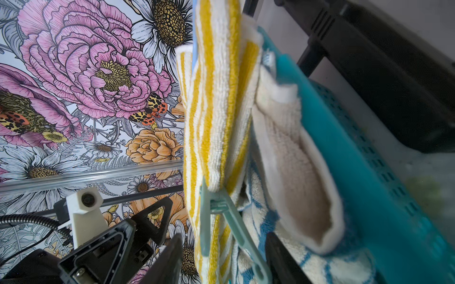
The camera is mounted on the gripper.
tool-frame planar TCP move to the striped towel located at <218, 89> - left: 0.3 centimetres, up: 7.7 centimetres
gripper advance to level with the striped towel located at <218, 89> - 2.3 centimetres
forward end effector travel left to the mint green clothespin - 1.8 centimetres
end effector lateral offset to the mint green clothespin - left: 0.5 centimetres
